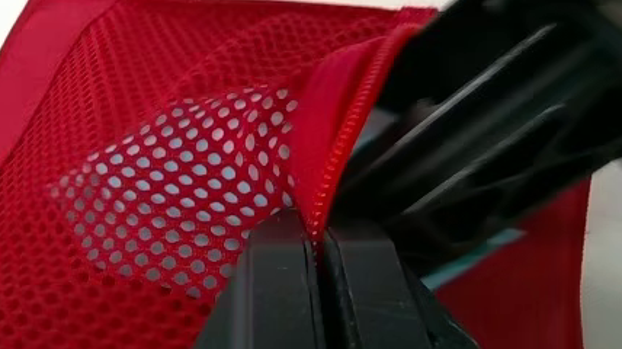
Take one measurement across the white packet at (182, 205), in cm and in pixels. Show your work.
Actual size ≈ 5.2 cm
Edge pixels: (92, 263), (288, 137)
Size in pixels = √((288 − 92)² + (263 − 137)²) = 233 px
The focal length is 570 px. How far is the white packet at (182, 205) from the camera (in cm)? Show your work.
Distance from the camera = focal length × actual size / size in pixels = 570 × 5.2 / 233 = 12.7 cm
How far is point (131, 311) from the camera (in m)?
0.119
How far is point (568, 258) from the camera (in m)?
0.133
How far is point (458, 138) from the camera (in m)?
0.097
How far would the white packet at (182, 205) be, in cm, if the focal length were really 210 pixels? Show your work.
Distance from the camera = focal length × actual size / size in pixels = 210 × 5.2 / 233 = 4.7 cm
